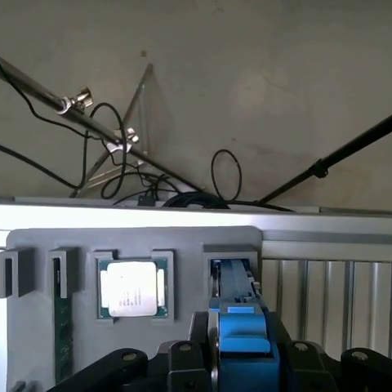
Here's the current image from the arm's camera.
The memory stick at <62, 326> is at a depth of 25.5cm.
In the depth comparison of the spot at <1, 126> and the processor chip at <132, 287>, the closer one is the processor chip at <132, 287>.
When the disk at <244, 335> and the grey fixture at <39, 246> are compared by camera distance, the farther is the grey fixture.
The image puts the spot at <34, 312> at a depth of 26.2cm.
In camera coordinates, the spot at <294, 354> has a depth of 10.0cm.
From the viewpoint of this photo, the spot at <8, 196> is 111.1cm away.
